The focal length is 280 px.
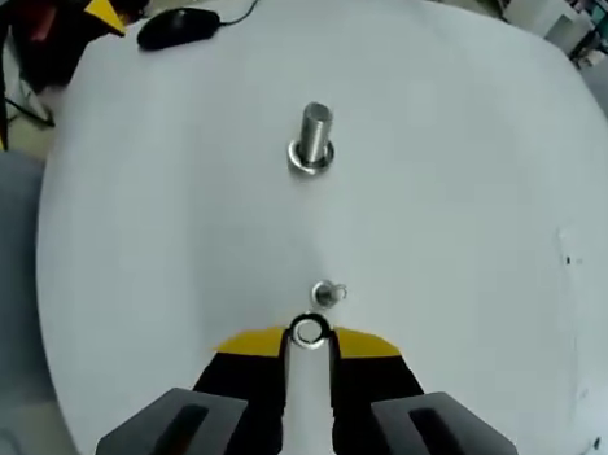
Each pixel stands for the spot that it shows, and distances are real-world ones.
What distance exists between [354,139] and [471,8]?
2.75 m

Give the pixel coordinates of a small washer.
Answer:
(310, 332)

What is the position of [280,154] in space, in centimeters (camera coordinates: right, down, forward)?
(-1.9, -6.0, 22.1)

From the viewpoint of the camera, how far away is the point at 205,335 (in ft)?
0.59

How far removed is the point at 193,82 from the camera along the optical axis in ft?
0.78

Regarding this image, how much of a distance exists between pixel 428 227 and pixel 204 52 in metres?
0.29

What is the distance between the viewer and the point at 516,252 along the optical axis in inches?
8.48

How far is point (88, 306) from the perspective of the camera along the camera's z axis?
6.81 inches

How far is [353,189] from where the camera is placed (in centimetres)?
21.7

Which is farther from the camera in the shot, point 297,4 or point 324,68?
point 297,4

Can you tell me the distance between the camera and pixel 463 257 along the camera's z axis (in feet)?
0.69

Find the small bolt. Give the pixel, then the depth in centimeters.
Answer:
(326, 294), 18.5 centimeters

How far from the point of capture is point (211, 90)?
23.6 centimetres

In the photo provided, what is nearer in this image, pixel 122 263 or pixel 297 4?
pixel 122 263

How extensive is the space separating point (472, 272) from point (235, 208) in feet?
0.68

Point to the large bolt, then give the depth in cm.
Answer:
[315, 140], 17.7 cm

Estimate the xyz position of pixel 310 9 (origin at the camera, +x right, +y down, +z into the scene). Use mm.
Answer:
(11, -291, 286)

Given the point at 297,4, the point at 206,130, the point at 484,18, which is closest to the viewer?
the point at 206,130

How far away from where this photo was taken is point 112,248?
188mm
